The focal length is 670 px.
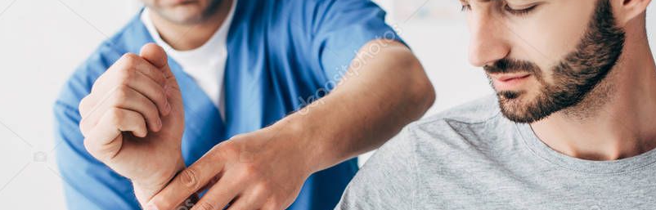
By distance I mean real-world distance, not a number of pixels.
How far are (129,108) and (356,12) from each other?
0.55 metres

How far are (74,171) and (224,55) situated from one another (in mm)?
331

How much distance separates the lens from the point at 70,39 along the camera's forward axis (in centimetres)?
202

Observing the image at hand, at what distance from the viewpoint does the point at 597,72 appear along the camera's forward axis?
0.88m

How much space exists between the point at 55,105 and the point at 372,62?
23.0 inches

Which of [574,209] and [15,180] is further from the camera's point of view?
[15,180]

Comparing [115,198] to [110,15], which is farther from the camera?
[110,15]

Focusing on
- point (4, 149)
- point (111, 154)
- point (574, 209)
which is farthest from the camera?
point (4, 149)

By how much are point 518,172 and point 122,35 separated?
0.76m

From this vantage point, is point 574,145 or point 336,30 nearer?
point 574,145

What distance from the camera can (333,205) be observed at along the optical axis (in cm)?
122

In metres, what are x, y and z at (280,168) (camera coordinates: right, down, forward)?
(-0.05, 0.07, 0.76)

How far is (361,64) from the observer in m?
1.01

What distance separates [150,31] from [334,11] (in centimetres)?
35

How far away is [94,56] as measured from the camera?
121 centimetres

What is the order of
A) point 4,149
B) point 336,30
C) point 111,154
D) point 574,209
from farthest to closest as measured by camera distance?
point 4,149 → point 336,30 → point 574,209 → point 111,154

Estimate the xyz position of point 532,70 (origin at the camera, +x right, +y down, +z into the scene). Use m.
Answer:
(0.26, -0.04, 0.85)

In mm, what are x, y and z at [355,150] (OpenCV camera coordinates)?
(36, 60, 879)

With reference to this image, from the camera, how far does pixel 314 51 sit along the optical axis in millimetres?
1159

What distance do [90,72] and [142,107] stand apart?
551 mm

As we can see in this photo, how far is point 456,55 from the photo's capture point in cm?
223

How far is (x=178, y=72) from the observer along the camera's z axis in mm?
1202

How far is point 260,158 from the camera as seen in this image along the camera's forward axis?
74 cm
